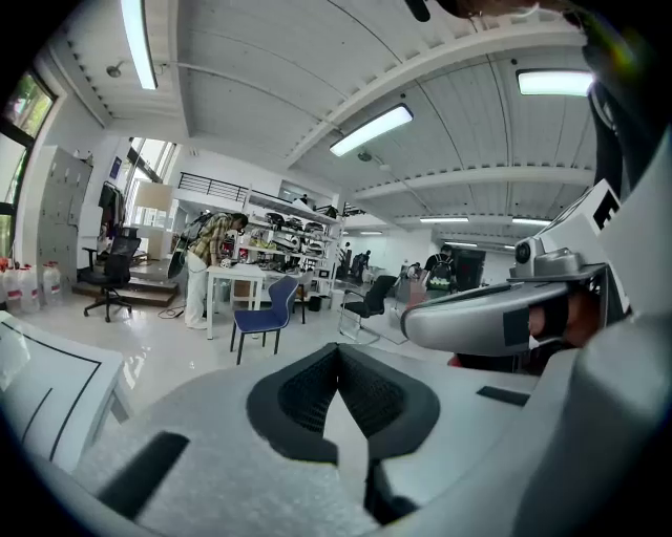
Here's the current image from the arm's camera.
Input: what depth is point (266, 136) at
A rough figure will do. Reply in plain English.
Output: Roughly 2.1 meters from the viewpoint.
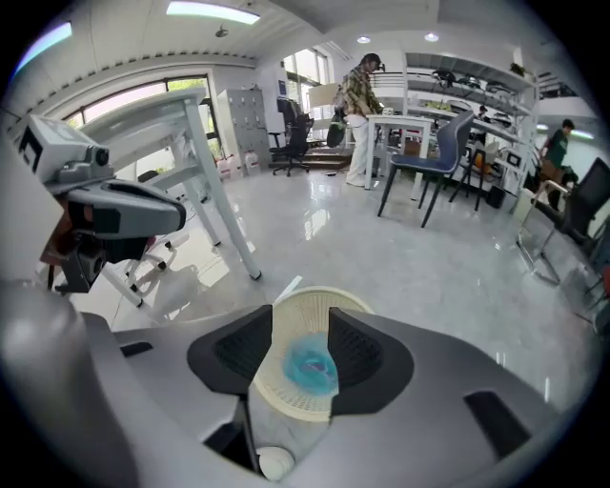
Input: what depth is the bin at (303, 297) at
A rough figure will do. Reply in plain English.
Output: Roughly 0.4 meters from the viewpoint.
